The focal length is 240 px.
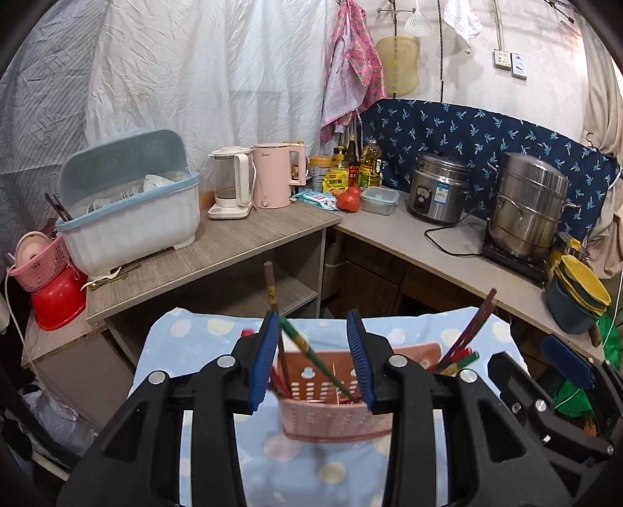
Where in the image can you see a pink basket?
[39, 261]

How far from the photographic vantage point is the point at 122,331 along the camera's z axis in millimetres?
452

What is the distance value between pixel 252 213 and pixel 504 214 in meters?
0.85

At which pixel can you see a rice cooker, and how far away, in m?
(435, 187), 0.788 m

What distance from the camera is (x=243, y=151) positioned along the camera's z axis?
0.70m

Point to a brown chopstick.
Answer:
(270,288)

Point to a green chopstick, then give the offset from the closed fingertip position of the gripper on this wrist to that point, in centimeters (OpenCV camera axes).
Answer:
[311, 355], offset (0.0, 4.9, 5.5)

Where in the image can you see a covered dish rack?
(129, 218)

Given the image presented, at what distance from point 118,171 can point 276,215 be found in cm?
54.3

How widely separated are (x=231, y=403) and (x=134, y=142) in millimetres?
695

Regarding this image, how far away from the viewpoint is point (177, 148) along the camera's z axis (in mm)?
557

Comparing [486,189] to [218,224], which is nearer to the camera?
[218,224]

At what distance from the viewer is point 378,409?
0.06m

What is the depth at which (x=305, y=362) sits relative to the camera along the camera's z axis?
245mm

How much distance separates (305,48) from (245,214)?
2.765 ft

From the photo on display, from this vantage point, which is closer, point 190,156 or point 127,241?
point 127,241

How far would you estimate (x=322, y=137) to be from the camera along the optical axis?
3.710ft

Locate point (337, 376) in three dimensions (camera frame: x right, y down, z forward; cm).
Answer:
(3.0, 14.7, 25.9)

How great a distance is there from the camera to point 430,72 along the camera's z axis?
879 millimetres

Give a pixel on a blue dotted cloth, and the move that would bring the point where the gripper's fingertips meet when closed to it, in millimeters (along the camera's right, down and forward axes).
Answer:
(203,343), offset (-195, 127, 246)

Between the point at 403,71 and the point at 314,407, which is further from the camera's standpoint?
the point at 403,71

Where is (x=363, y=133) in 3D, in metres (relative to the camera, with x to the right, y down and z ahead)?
(0.304, -0.706, 1.268)

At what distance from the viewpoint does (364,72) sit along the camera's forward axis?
0.93m
